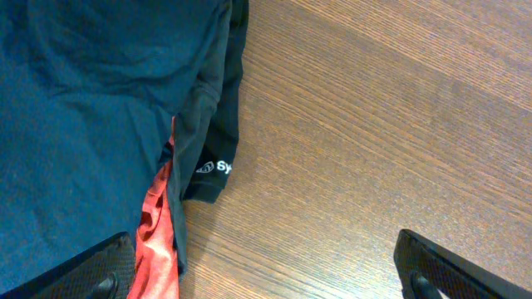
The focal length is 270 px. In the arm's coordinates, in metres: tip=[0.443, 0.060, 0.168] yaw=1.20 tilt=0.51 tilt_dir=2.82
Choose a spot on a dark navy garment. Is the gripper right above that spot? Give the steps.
Dark navy garment: at (113, 66)
Spot straight below the gripper: (269, 193)
Gap right in the picture ≈ -0.123 m
Gap up in the picture ≈ 0.104 m
Picture right, in the arm's axes = (cos(yaw), sin(yaw)) = (cos(1.20), sin(1.20)) = (0.362, 0.932)
Picture up, in the arm's axes = (-sin(yaw), cos(yaw)) = (-0.932, 0.362)
Move = gap right · picture right + gap up · picture up = -0.123 · (0.362, 0.932) + 0.104 · (-0.932, 0.362) = (-0.141, -0.077) m
Target = tip + move = (0.443, 0.060) + (-0.141, -0.077) = (0.302, -0.017) m
Length of the move = √((-0.141)² + (-0.077)²) = 0.161 m
Lined up (within 0.02 m)? 0.161 ≥ 0.02, so no
